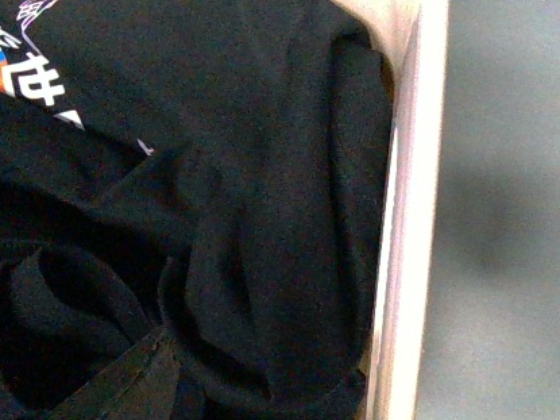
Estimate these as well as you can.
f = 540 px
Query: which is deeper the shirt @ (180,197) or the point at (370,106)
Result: The shirt @ (180,197)
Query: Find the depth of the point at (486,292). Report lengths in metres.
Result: 0.270m
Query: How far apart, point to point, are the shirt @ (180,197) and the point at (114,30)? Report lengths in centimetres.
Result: 7.6cm
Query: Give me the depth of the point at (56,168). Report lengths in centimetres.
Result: 25.8cm
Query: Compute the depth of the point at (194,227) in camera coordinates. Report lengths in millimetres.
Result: 247mm
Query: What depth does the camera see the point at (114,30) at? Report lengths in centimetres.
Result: 23.5cm
